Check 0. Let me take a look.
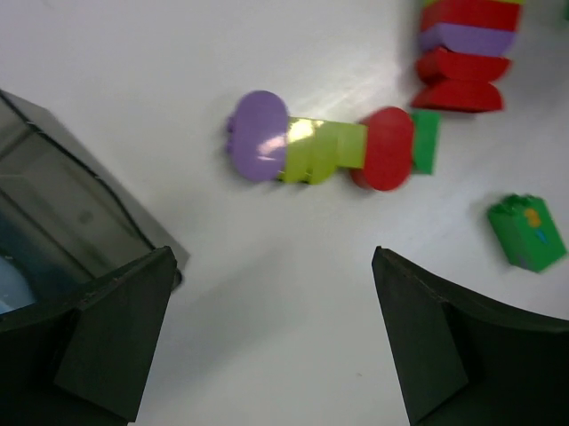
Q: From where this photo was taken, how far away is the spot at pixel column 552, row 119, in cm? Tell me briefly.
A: 31.1 cm.
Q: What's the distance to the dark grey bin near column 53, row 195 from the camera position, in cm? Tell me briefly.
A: Around 25.7 cm.
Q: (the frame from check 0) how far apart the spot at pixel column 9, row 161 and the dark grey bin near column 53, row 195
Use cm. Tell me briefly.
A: My estimate is 3.8 cm.
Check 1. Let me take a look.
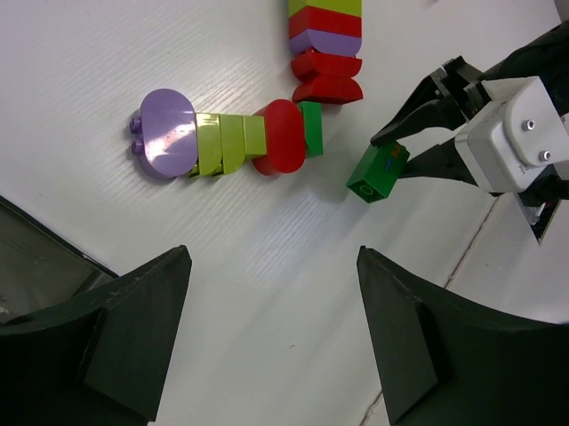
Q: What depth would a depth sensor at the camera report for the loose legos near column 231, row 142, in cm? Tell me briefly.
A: 27.3 cm from the camera.
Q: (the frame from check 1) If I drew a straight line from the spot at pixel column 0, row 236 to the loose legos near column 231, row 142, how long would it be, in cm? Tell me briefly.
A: They're about 16.7 cm apart.
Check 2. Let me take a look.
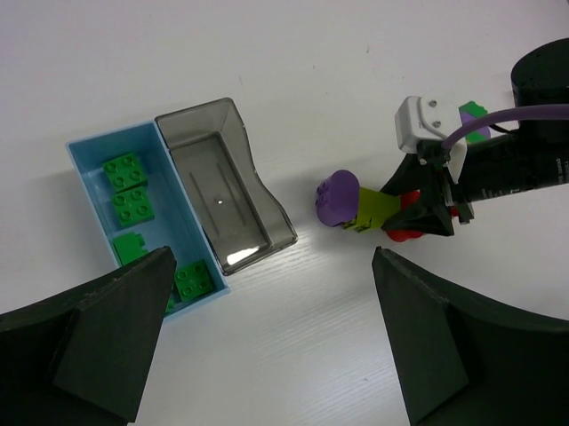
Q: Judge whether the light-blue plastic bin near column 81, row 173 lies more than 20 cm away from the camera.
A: Yep.
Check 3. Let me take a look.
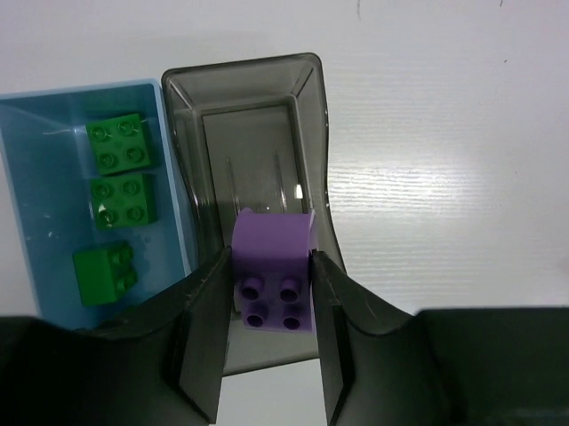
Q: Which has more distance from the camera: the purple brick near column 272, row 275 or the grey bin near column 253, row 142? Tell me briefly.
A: The grey bin, by depth.
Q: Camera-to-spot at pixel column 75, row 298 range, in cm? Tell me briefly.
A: The depth is 19.6 cm.
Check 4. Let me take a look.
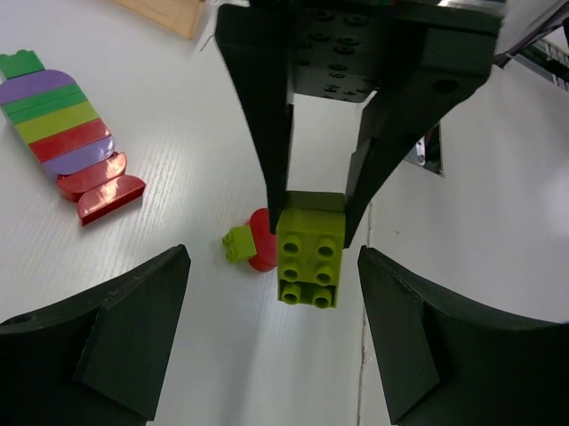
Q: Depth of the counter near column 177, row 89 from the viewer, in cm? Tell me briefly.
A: I'd estimate 41.1 cm.
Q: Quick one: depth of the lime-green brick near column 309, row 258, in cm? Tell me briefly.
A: Close to 16.8 cm.
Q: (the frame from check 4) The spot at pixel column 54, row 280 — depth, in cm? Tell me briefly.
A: Depth: 29.8 cm.
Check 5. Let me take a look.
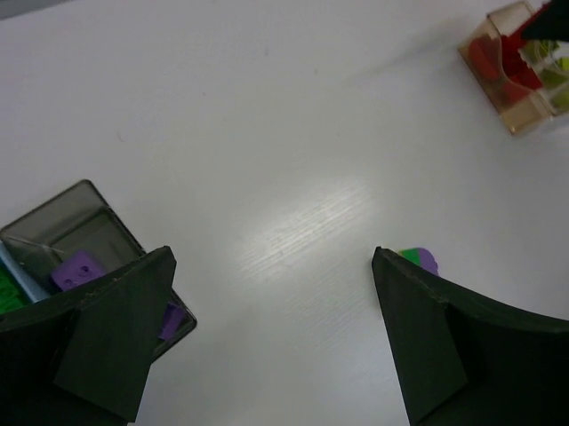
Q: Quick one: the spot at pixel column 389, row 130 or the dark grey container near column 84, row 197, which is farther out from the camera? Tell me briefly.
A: The spot at pixel column 389, row 130, I'd say.
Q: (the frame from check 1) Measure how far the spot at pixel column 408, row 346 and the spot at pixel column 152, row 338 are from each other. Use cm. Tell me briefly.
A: That's roughly 7.8 cm.
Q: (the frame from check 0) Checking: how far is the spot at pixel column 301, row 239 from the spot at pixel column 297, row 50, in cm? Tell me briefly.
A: It's about 15.0 cm.
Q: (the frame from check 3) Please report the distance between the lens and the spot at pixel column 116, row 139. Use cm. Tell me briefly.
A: Maybe 20.8 cm.
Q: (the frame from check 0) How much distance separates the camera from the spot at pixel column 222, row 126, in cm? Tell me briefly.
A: Estimated at 27.1 cm.
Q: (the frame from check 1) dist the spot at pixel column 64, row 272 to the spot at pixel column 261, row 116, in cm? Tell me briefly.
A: Somewhere around 18.6 cm.
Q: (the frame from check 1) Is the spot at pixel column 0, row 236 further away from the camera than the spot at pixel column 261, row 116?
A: Nope.
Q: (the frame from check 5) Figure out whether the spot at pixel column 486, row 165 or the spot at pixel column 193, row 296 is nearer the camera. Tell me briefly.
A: Closer: the spot at pixel column 193, row 296
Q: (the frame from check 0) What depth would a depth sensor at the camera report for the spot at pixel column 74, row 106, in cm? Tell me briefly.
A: Looks like 25.4 cm.
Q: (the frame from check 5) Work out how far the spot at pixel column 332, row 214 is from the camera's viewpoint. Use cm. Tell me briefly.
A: 40.8 cm, roughly.
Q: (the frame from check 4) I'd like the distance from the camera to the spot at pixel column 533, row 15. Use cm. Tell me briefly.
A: About 63.2 cm from the camera.
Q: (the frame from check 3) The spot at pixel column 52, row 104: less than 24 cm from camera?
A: Yep.
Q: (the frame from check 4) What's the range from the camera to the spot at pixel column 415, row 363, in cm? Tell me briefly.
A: Roughly 8.7 cm from the viewpoint.
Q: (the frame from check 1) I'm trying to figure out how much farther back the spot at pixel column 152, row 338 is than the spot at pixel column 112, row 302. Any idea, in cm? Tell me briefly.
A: 2.3 cm farther.
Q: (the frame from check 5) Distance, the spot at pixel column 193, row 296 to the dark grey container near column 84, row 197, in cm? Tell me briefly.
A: That's roughly 13.9 cm.
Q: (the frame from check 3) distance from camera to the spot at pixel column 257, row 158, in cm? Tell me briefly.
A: It's 23.9 cm away.
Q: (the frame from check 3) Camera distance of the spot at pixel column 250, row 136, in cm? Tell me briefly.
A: Its depth is about 23.7 cm.
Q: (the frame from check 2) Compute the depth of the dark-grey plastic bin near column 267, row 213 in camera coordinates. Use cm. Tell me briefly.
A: Roughly 39.6 cm.
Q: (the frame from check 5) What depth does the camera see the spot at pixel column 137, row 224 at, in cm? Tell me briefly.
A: Around 36.0 cm.
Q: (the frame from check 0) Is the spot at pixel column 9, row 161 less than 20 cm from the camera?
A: Nope.
